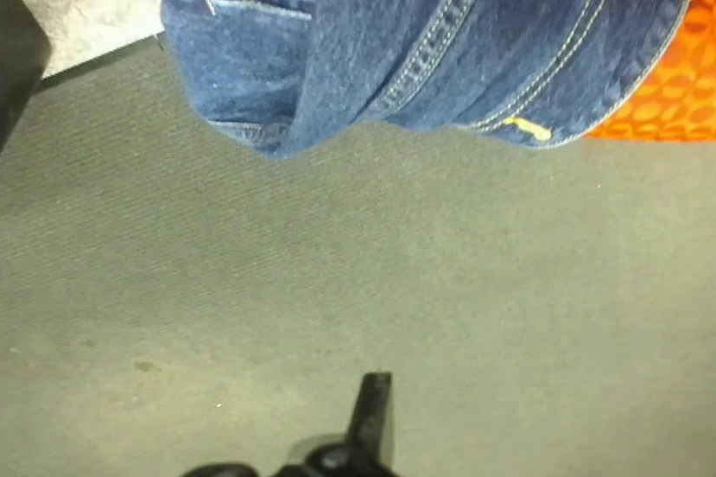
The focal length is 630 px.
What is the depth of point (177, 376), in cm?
180.0
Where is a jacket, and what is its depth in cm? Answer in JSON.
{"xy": [402, 69], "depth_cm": 27.8}
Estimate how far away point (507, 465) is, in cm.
229.6
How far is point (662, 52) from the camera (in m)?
0.294
